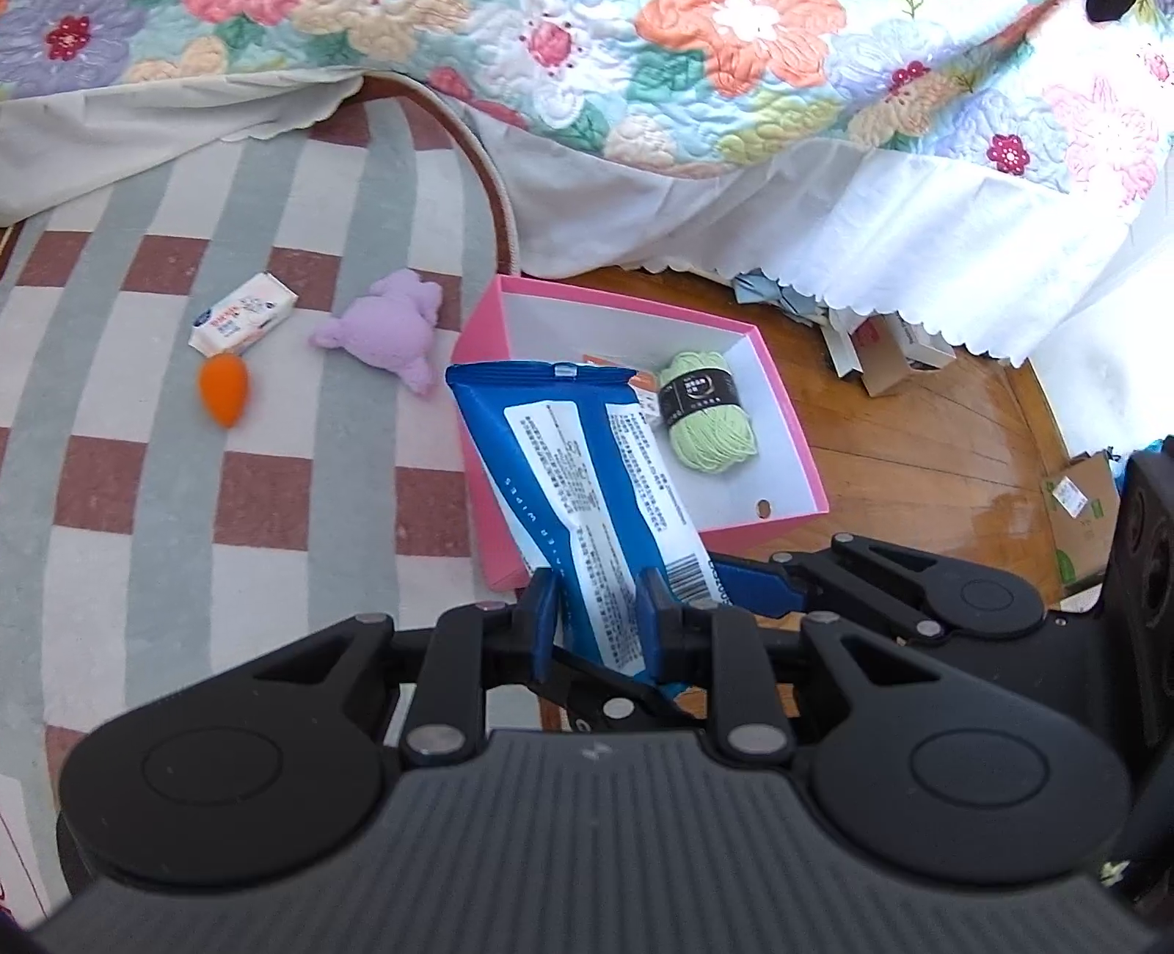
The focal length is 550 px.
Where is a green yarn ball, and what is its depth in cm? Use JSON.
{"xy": [708, 418], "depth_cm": 49.5}
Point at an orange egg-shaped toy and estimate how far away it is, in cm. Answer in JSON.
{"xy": [225, 390], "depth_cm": 31.6}
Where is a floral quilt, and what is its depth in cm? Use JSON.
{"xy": [661, 87], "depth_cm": 39.2}
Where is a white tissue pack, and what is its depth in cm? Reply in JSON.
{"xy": [241, 311], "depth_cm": 35.1}
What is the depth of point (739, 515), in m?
0.532
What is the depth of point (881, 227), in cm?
50.7
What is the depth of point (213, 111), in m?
0.353
